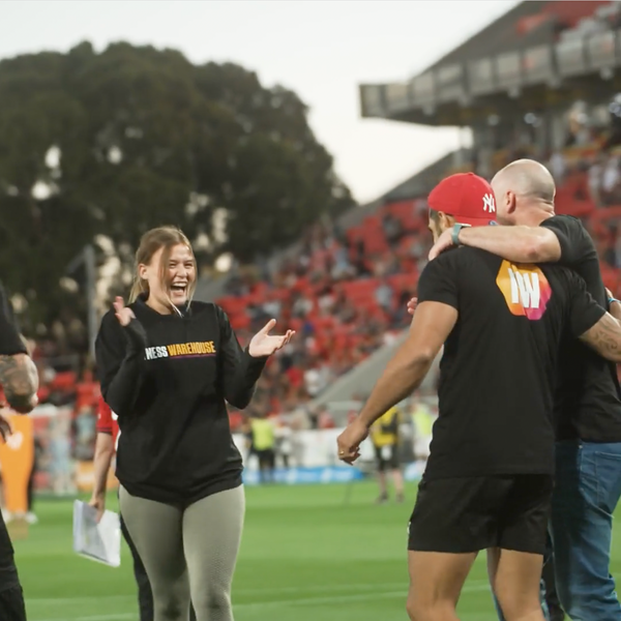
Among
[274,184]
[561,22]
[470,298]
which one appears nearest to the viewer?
[470,298]

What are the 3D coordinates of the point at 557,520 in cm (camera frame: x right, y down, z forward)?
(112, 95, 693)

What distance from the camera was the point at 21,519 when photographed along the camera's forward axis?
21.8 m

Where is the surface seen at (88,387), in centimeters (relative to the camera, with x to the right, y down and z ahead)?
(-681, 237, 4672)

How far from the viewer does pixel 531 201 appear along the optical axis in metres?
6.95

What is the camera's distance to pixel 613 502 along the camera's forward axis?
7.00 m

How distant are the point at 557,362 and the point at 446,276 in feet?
3.46

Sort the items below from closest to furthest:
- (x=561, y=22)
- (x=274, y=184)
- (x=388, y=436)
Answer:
(x=388, y=436)
(x=561, y=22)
(x=274, y=184)

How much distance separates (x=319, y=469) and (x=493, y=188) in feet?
97.8

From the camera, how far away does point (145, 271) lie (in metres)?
7.38

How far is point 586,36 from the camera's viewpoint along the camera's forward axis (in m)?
45.1

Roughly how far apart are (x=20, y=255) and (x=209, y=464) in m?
52.4

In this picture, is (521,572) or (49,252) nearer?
(521,572)

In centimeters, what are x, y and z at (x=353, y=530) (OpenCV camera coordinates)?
(55, 280, 1938)

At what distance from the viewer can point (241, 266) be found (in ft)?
204

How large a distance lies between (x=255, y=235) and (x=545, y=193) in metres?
57.0

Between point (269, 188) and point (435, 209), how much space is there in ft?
188

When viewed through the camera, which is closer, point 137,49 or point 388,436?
point 388,436

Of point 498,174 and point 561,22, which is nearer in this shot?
point 498,174

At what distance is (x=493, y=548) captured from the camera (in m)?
6.28

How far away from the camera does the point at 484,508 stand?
6023 mm

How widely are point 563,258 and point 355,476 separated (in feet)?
98.5

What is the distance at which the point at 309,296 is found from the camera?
1900 inches
